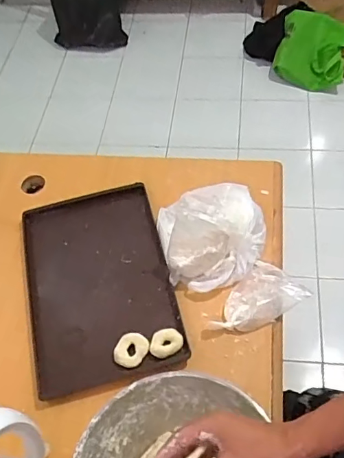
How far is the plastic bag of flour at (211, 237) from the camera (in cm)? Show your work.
Edges: (211, 184), (211, 291)
Physical size ~ 18.6 cm
Size in the image = 291 - 184 = 107 px
Focal length ~ 470 px
Depth = focal length * physical size / size in the image = 470 * 18.6 / 107 = 81.7 cm
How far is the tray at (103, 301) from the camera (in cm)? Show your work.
Edges: (69, 199), (116, 382)
Physical size ~ 33.2 cm
Size in the image = sqrt((116 - 69)**2 + (382 - 199)**2) = 189 px
Depth = focal length * physical size / size in the image = 470 * 33.2 / 189 = 82.6 cm
